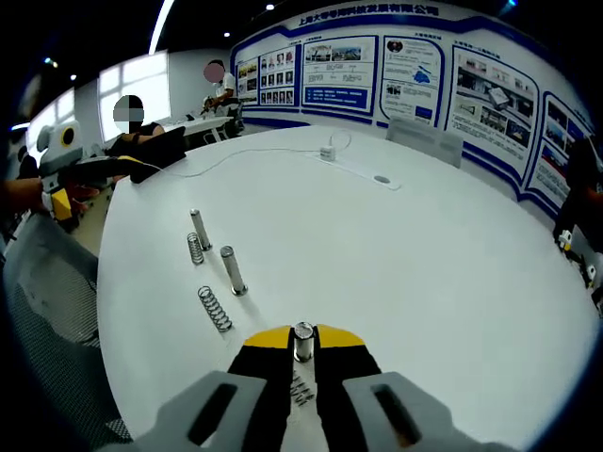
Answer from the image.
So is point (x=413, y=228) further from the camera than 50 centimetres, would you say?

No

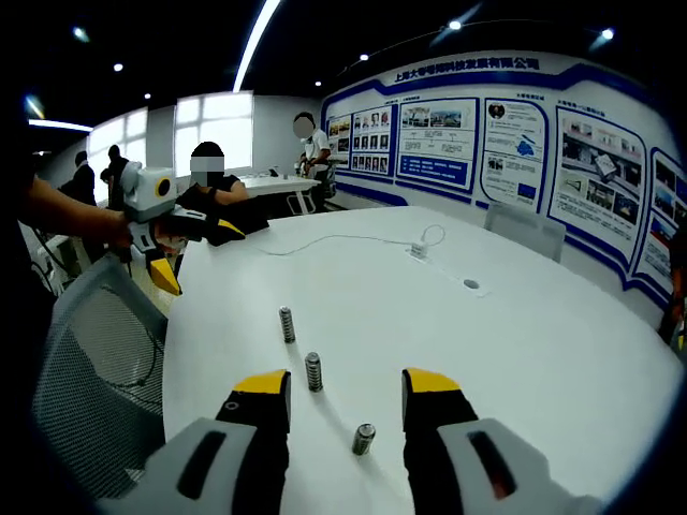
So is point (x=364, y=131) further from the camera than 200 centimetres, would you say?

Yes

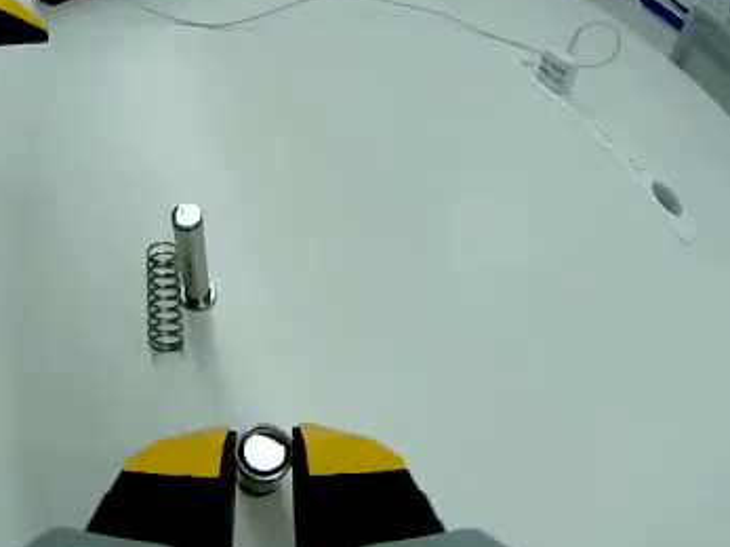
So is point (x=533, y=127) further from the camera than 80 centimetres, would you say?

No

